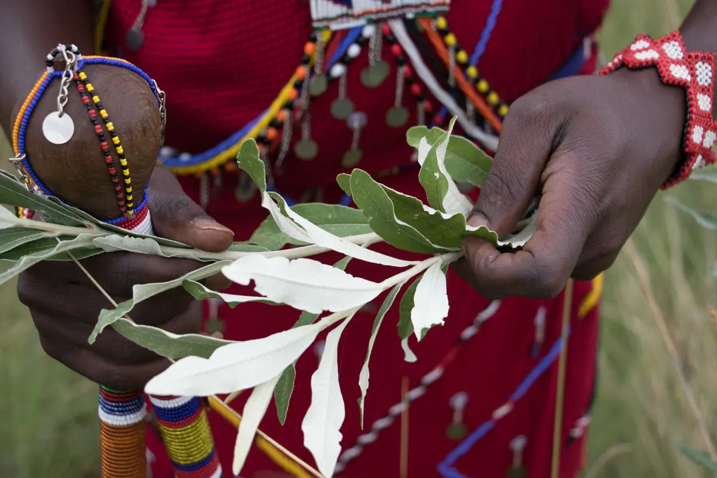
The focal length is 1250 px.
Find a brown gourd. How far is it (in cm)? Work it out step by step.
Pixel: (83, 146)
Opposite edges: (62, 198), (138, 76)
Apparent size = √((138 - 62)² + (198 - 76)²) = 144 px
Physical size ≈ 6.5 cm
Distance = focal length · physical size / apparent size = 1250 · 6.5 / 144 = 56.4 cm
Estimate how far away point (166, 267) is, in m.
0.621
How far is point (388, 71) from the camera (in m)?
0.783
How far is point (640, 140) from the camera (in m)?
0.687
